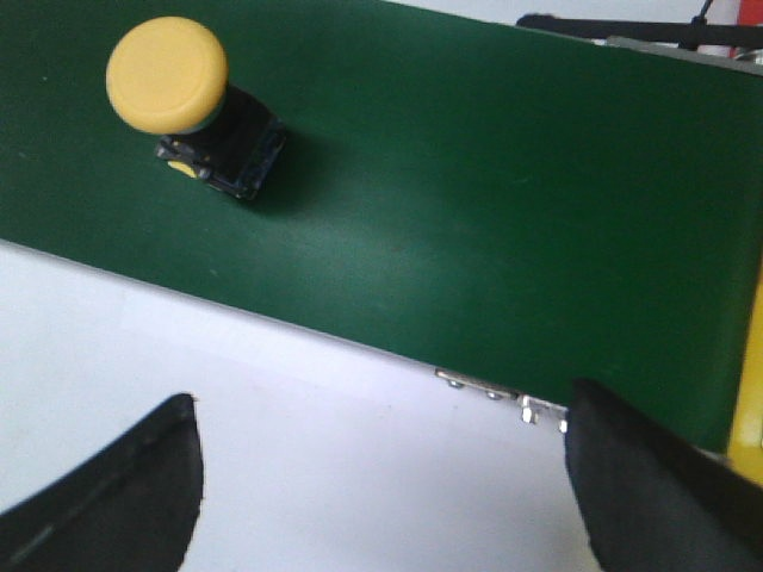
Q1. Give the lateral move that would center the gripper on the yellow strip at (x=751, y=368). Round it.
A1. 14 cm right

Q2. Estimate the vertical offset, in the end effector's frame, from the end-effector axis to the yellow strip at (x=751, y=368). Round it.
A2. 4 cm down

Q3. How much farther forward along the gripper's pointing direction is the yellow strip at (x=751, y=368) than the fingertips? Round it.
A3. 11 cm

